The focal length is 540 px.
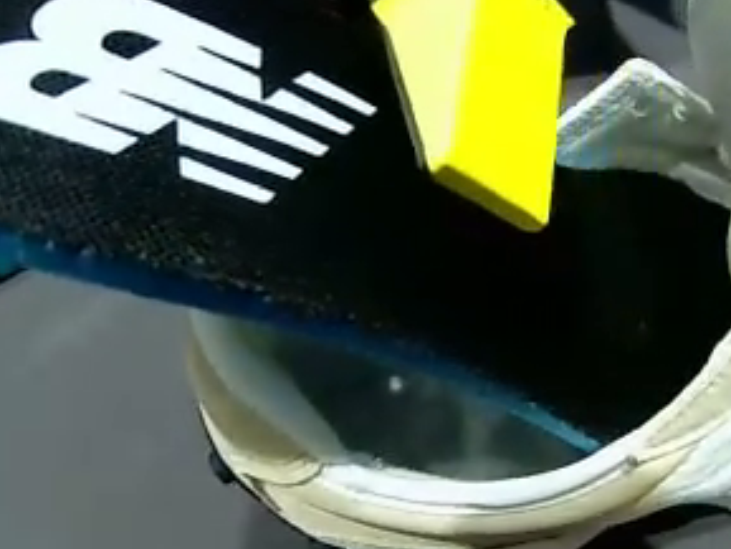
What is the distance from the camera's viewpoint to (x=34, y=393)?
266 mm

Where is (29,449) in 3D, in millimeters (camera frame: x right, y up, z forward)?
(-192, -81, 244)

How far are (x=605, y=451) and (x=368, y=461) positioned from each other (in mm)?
47

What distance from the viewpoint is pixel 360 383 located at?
0.348ft

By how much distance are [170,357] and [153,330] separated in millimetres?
25

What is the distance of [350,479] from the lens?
0.100 metres

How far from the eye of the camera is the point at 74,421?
244mm

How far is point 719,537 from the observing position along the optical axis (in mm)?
137

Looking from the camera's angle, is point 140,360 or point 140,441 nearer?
point 140,441

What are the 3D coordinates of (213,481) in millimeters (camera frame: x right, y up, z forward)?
(-65, -81, 203)

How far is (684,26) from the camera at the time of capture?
345 millimetres

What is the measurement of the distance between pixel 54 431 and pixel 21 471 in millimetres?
33

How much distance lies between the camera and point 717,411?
83 mm

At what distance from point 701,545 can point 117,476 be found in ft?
0.803

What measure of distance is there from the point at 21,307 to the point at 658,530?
39.1 centimetres

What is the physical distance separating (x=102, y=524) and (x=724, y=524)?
0.257 metres

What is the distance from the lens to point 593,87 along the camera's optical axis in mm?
304

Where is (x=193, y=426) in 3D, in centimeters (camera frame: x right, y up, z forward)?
(-7.8, -6.2, 22.2)

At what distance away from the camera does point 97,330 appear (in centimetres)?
27.9
